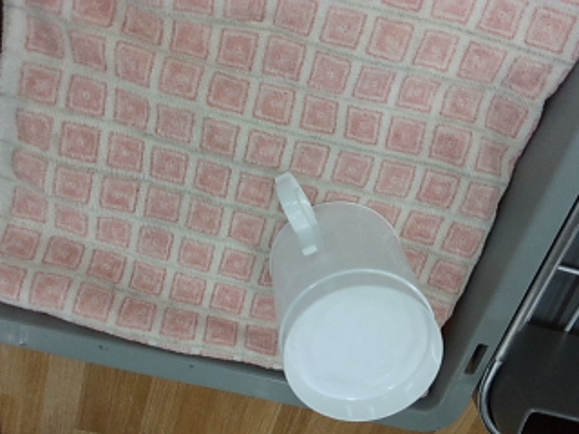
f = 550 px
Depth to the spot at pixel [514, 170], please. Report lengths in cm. Around 28.4 centimetres.
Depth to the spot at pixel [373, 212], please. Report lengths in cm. Around 28.7 centimetres.
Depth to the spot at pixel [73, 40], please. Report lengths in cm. Around 25.9 centimetres.
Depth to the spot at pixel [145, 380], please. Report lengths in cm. Around 45.0 centimetres.
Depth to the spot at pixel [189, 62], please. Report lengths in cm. Around 25.7 centimetres.
